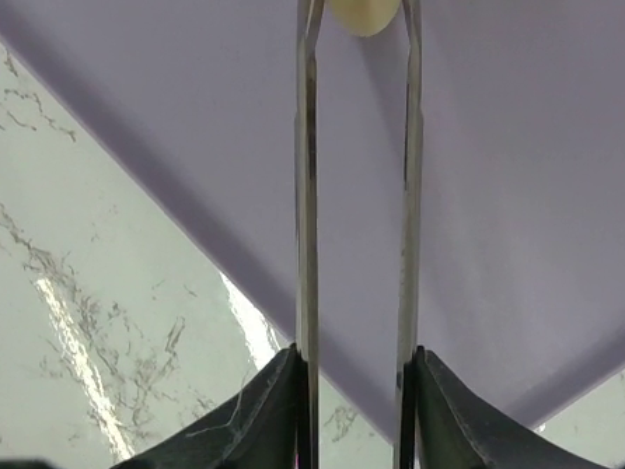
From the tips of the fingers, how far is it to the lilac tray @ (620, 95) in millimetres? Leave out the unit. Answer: 137
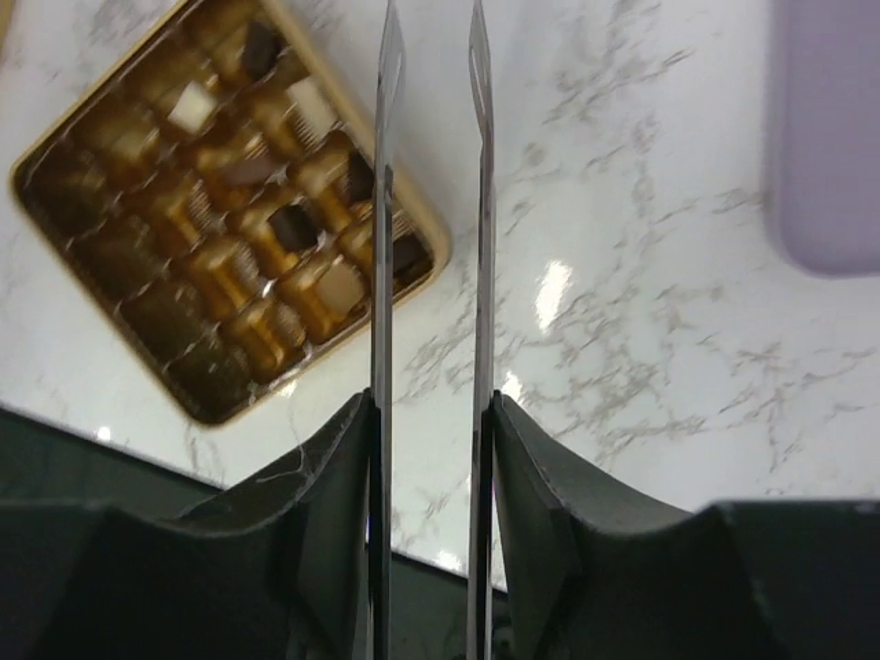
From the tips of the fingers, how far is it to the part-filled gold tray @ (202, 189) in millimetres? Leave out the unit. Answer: 222
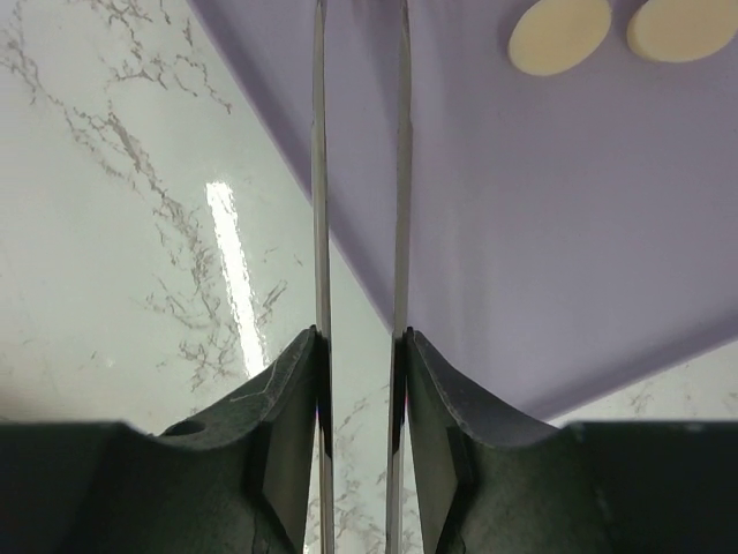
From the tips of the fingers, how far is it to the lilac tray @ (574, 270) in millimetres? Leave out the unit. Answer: 126
